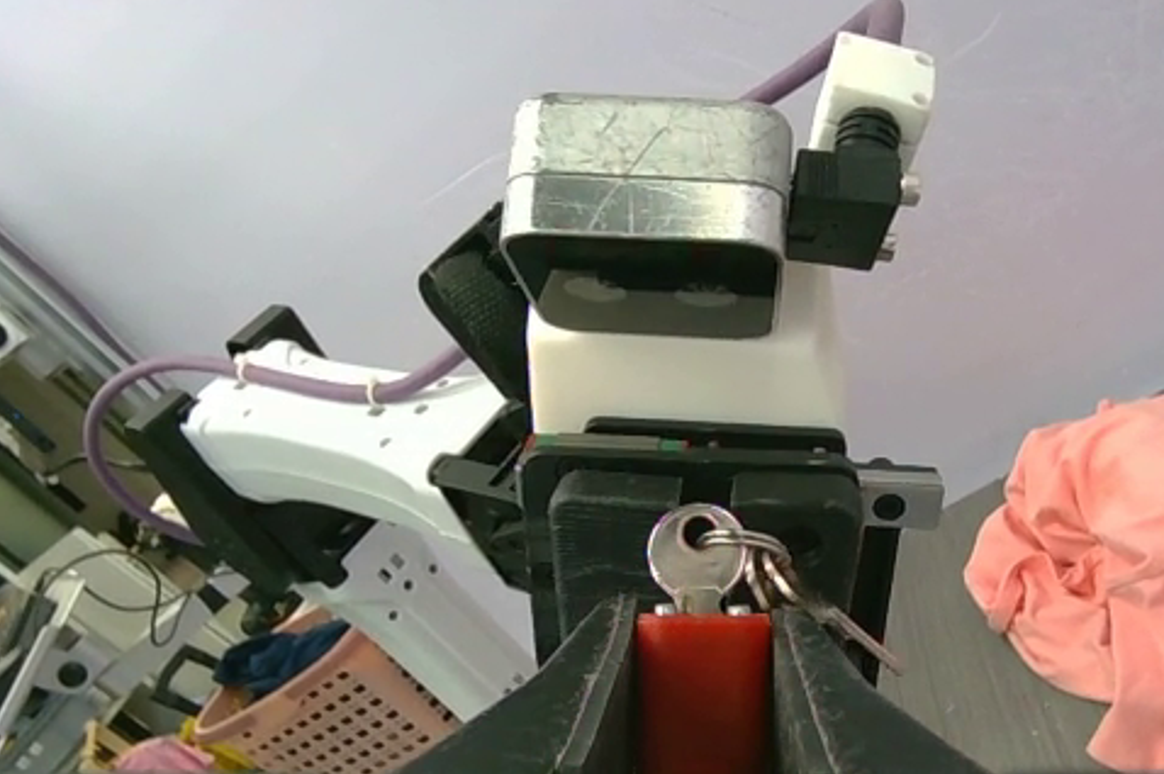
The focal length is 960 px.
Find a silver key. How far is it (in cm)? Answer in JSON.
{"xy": [700, 570], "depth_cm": 14.2}
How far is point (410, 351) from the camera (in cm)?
81.9
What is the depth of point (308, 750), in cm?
103.6
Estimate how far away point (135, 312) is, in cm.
81.0
